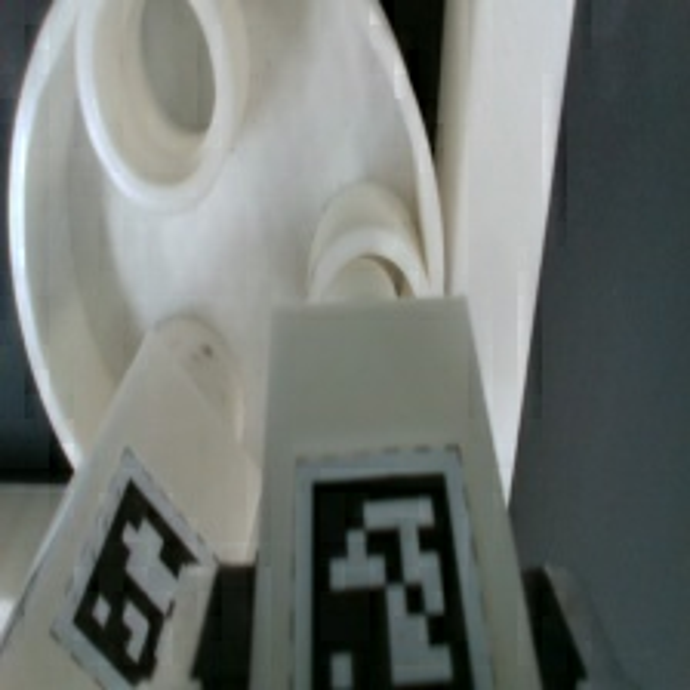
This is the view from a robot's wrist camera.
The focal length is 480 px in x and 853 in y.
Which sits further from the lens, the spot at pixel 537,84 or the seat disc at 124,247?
The seat disc at 124,247
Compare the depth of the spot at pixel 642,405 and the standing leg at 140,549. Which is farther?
The spot at pixel 642,405
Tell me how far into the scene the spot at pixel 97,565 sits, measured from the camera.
Around 93 millimetres
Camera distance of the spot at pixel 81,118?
Around 120 millimetres
